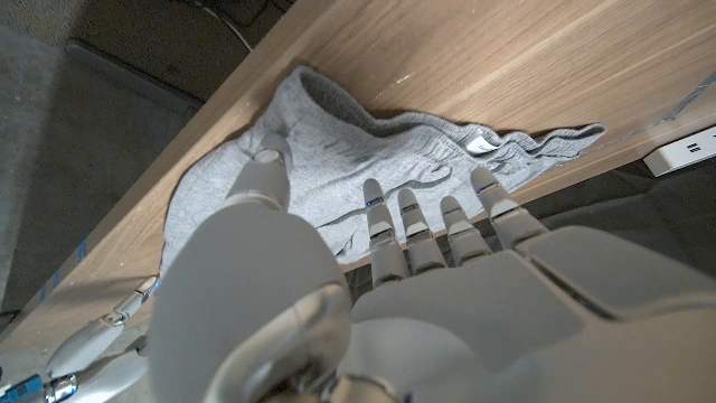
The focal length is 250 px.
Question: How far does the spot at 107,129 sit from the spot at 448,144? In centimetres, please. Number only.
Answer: 127.2

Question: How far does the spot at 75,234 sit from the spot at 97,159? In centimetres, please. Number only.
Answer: 47.8

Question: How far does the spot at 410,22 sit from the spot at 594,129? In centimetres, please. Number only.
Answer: 32.6

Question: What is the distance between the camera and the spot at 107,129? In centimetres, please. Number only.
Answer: 93.5

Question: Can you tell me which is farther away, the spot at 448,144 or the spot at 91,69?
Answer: spot at 91,69

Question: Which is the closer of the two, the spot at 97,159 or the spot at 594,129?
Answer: spot at 594,129

